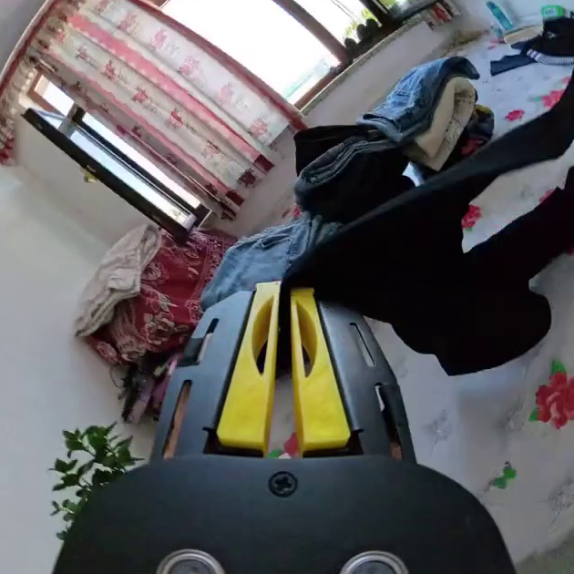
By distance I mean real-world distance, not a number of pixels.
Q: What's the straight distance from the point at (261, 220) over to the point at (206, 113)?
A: 0.95 meters
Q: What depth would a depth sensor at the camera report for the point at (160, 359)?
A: 1.22 meters
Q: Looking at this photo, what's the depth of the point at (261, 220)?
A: 1.99 meters
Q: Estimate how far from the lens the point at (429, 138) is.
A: 0.61 meters
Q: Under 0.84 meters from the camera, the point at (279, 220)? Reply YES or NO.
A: NO
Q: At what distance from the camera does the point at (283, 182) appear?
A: 1.87 meters
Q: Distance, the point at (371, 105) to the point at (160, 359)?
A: 2.21 meters
